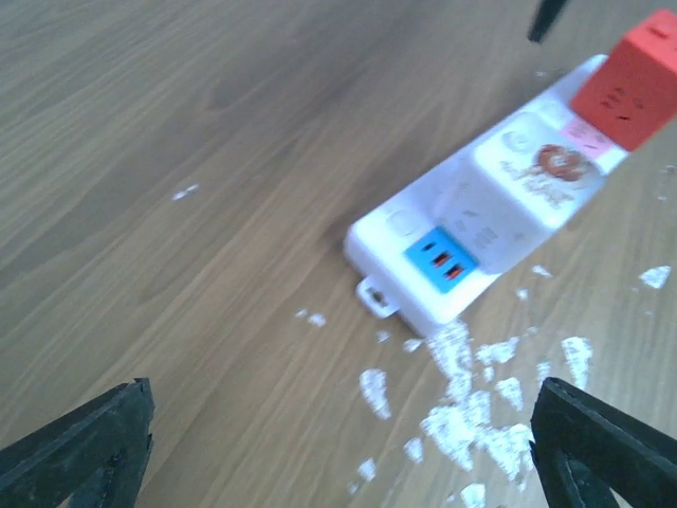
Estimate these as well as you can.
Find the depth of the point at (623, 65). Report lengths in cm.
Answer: Somewhere near 28 centimeters.
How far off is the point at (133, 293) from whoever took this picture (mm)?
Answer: About 240 millimeters.
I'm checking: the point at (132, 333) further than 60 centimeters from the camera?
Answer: No.
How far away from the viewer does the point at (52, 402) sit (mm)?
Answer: It's 208 millimeters away.
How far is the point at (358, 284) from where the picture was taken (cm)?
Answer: It's about 26 centimeters away.
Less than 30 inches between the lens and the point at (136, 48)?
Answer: Yes.
